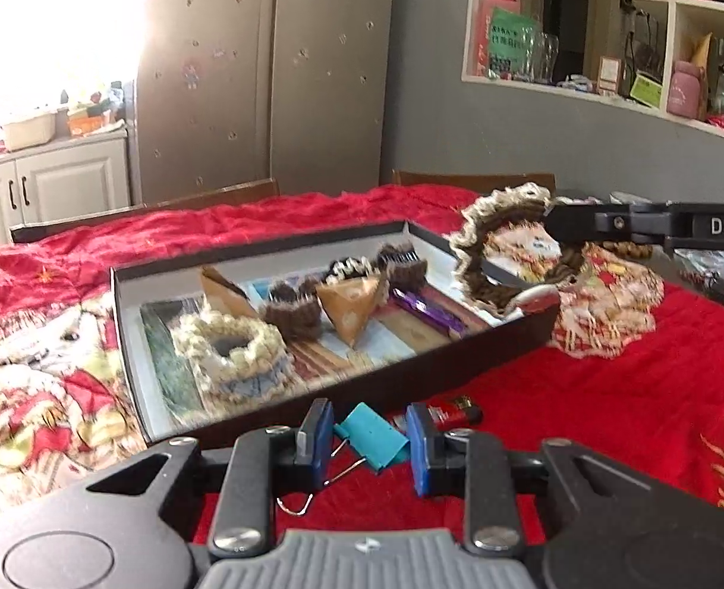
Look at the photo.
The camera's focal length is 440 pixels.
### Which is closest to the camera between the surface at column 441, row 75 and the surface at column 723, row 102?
The surface at column 723, row 102

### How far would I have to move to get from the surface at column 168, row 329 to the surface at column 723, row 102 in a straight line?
127.7cm

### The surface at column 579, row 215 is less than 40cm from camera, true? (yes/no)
Yes

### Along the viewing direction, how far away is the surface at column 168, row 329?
32.4cm

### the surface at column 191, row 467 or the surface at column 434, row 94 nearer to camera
The surface at column 191, row 467

